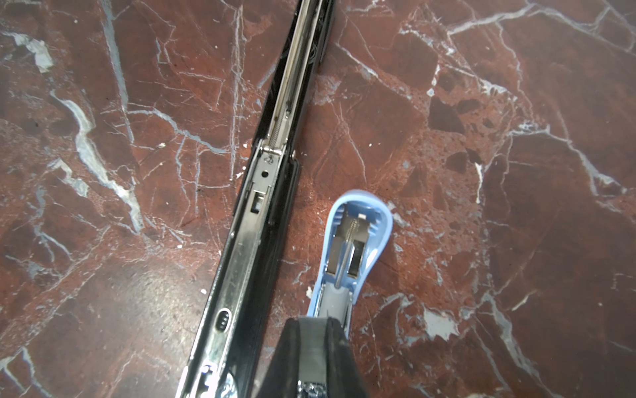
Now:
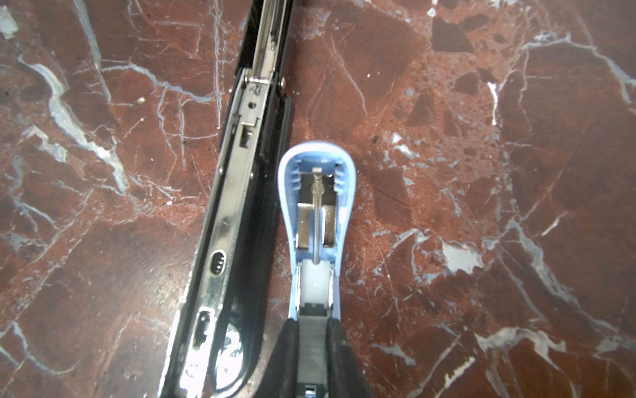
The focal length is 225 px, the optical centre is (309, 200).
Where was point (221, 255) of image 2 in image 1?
[226, 313]
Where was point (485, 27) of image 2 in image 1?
[477, 111]
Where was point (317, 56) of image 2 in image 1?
[325, 121]
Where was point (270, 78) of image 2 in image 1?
[283, 150]
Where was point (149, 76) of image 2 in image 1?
[171, 123]
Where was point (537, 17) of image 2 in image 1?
[522, 108]
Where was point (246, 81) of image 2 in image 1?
[262, 150]
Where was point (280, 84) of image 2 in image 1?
[292, 155]
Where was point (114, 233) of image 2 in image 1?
[125, 270]
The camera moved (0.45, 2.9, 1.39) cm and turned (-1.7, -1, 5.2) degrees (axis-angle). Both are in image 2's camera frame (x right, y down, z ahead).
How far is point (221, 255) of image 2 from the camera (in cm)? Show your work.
In image 1: (226, 313)
Lens distortion: small, but non-square pixels can throw off triangulation
Depth ≈ 9.7 cm
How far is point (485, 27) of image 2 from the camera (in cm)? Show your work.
In image 1: (477, 111)
Lens distortion: small, but non-square pixels can throw off triangulation
Depth ≈ 14.6 cm
